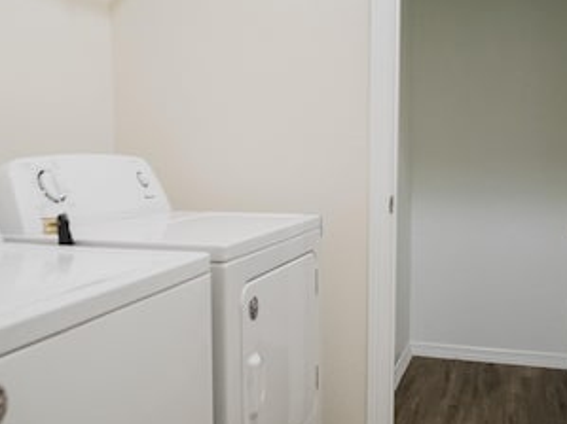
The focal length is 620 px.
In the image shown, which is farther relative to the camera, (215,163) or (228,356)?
(215,163)

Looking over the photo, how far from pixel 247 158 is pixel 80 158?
60cm

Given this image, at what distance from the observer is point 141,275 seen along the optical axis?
3.29 feet

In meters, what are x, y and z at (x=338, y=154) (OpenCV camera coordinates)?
(0.18, -0.19, 2.04)

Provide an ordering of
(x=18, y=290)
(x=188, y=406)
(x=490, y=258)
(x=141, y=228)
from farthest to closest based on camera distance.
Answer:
(x=490, y=258)
(x=141, y=228)
(x=188, y=406)
(x=18, y=290)

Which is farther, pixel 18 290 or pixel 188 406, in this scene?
pixel 188 406

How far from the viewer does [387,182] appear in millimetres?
1999

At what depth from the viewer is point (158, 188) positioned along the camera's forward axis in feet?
6.55

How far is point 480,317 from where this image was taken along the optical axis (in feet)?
10.6

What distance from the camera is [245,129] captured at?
7.02ft

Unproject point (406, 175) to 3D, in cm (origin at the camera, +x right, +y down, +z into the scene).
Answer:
(62, -18, 313)

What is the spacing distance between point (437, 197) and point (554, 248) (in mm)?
625

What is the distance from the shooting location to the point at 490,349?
325 centimetres

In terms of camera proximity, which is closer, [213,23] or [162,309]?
[162,309]

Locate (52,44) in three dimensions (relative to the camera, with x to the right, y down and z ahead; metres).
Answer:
(-0.73, -0.53, 1.95)

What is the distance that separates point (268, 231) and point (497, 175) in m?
2.03

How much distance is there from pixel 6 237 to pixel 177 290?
1.99 feet

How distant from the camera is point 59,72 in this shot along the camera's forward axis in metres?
1.99

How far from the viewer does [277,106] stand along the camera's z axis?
2096 mm

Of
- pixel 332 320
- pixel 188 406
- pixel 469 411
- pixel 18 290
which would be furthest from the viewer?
pixel 469 411

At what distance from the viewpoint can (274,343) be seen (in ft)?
4.99

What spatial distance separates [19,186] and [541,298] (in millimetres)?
2588

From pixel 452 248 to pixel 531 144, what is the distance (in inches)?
25.6
